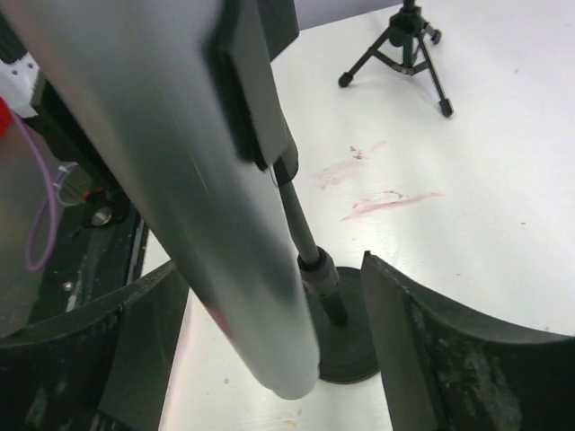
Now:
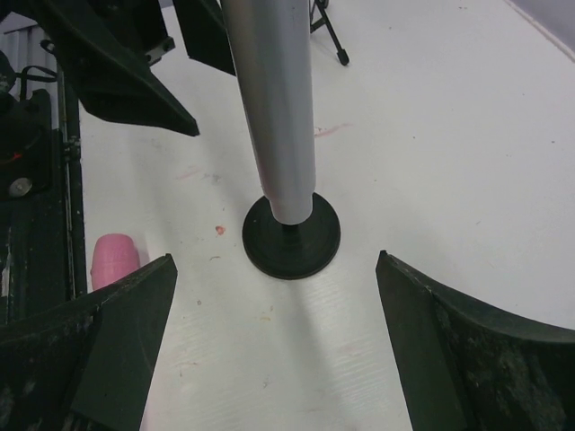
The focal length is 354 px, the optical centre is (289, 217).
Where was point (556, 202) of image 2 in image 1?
out of view
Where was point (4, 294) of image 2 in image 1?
hidden
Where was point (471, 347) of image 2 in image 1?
on the gripper
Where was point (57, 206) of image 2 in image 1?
[127, 240]
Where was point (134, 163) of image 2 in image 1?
hidden
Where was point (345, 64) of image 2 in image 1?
[448, 115]
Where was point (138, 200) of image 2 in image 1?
hidden
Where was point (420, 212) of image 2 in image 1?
hidden
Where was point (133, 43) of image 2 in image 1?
hidden
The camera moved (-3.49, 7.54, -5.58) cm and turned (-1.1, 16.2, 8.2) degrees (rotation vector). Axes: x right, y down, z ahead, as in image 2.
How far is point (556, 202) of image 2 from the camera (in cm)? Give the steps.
Match in image 1: out of view, so can't triangulate
Estimated depth ≈ 39.7 cm
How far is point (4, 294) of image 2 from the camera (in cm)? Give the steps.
Match in image 1: hidden, so can't triangulate
Estimated depth ≈ 38.8 cm
